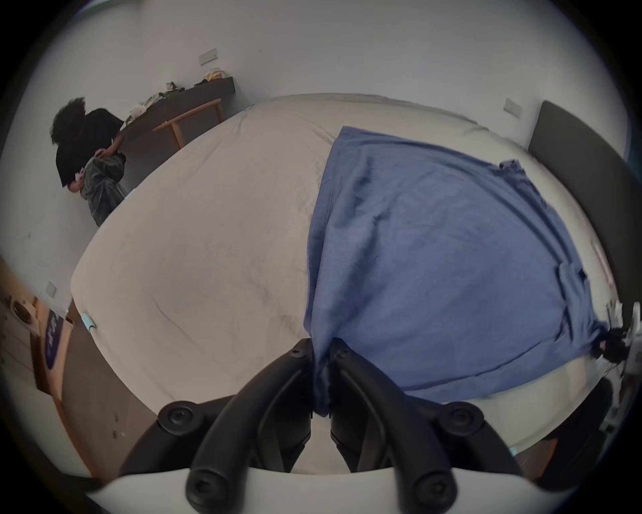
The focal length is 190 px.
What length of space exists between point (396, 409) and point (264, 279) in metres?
0.174

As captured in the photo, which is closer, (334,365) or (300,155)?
(334,365)

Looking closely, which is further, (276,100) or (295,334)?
(276,100)

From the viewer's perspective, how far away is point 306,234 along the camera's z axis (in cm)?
23.0

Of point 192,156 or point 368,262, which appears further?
point 192,156

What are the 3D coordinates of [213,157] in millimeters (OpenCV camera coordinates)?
(-282, -263, 402)

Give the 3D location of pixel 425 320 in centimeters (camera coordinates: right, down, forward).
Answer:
(9.3, 5.6, 14.7)

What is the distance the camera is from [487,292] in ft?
0.511

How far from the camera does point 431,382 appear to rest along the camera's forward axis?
11.4 cm

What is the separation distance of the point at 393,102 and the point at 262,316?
118.6 cm

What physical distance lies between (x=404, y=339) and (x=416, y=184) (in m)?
0.251

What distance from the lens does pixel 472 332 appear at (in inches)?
5.25

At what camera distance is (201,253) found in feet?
0.721

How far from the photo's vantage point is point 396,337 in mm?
141

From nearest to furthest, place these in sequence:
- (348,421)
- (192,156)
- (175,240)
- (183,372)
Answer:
(348,421)
(183,372)
(175,240)
(192,156)

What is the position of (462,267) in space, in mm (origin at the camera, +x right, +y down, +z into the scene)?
(161, 11, 178)

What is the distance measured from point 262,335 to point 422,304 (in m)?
0.150

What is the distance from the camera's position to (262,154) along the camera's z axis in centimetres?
37.3

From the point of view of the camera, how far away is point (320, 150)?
0.367m

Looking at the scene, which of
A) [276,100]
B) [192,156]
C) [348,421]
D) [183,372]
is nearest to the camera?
[348,421]

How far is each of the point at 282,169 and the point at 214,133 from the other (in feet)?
1.768

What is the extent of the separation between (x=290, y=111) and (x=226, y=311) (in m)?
0.789

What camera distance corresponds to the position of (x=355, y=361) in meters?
0.080
